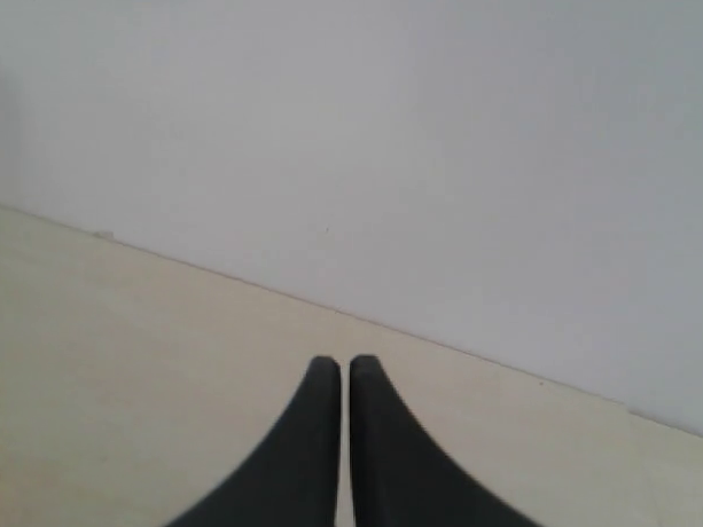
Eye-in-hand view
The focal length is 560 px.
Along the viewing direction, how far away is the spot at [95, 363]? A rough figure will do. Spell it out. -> forty-nine centimetres
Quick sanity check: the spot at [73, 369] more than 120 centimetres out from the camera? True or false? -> false
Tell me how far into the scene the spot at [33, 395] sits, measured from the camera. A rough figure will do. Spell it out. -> forty-five centimetres
